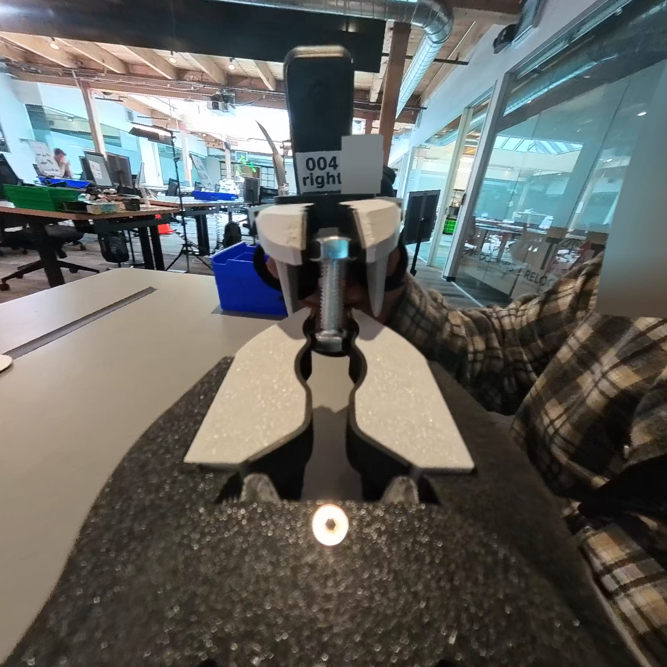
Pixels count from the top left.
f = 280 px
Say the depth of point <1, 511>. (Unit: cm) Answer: around 19 cm
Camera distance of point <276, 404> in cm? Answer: around 8 cm
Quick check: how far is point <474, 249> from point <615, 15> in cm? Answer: around 210 cm
